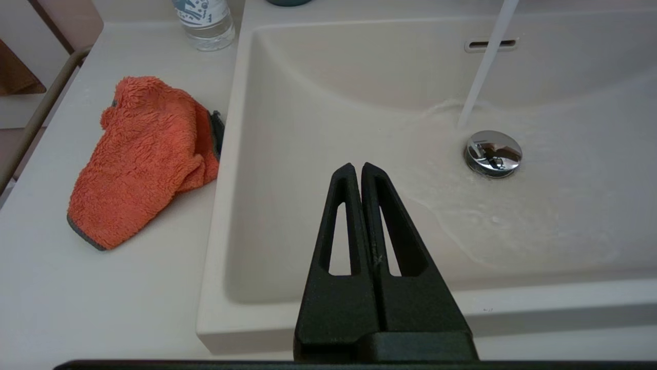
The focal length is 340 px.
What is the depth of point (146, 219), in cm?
30.2
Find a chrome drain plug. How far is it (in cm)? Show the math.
Pixel: (493, 153)
Edges: (466, 143), (519, 164)
Size in the image = √((519 − 466)² + (164 − 143)²) = 57 px
Actual size ≈ 6.7 cm
Distance from the camera = focal length × actual size / size in the image = 340 × 6.7 / 57 = 40.0 cm
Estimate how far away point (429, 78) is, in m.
0.446
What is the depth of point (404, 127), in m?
0.458
